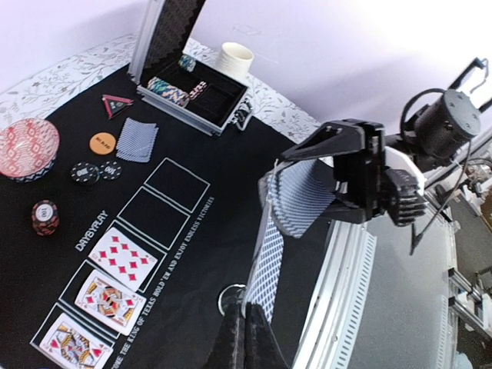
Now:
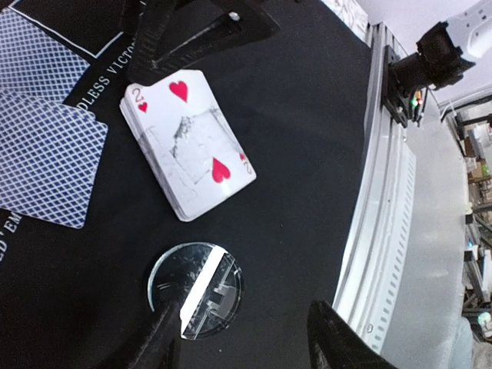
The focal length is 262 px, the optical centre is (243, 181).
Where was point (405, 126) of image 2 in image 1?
[365, 221]
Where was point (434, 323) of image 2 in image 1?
[411, 350]
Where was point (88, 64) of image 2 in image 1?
[189, 216]
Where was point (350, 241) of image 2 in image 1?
[316, 289]
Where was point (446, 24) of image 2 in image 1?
[380, 146]
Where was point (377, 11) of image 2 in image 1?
hidden
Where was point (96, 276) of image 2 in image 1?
[199, 295]
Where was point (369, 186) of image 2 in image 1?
[329, 260]
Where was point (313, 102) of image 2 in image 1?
hidden
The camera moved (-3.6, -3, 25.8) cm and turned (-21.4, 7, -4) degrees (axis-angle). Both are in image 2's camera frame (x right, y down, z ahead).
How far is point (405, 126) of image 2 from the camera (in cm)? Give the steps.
In image 1: (365, 221)
Lens distortion: too large to triangulate
Depth ≈ 35.7 cm
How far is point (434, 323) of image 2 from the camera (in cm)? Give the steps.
In image 1: (411, 350)
Lens distortion: too large to triangulate
Depth ≈ 33.2 cm
